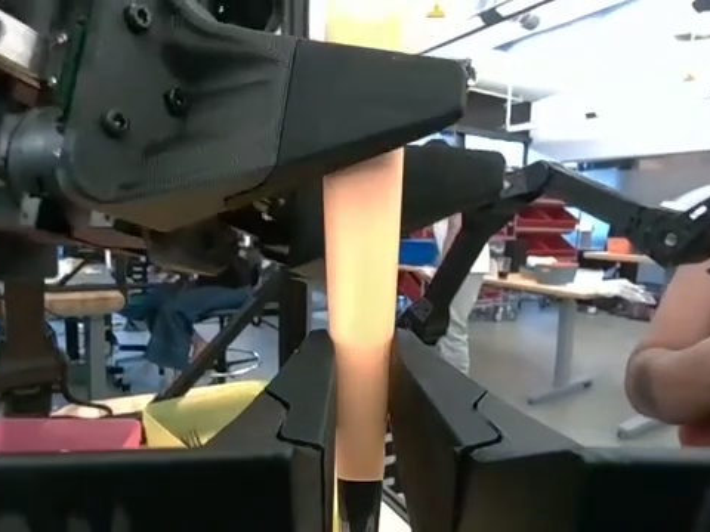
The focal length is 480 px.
Q1. how far the surface at 706,164 from the orange-handled fork near 360,296
(Unit: mm) Answer in JSON.
A1. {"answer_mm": 5670}

Q2. Which is further off, the orange-handled fork near 360,296 or the surface at 175,240? Answer in JSON.
A2. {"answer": "surface at 175,240"}

Q3. Can you tell how far the surface at 706,164 is from the camera? (Unit: mm) Answer in JSON.
A3. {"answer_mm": 4661}

Q4. how far away is the surface at 169,133 from the camera in this shot
(Unit: mm) Answer in JSON.
A4. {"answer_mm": 100}

Q5. Does the surface at 500,376 sit beyond the 6000 millimeters mark from the camera? Answer in JSON.
A5. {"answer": false}

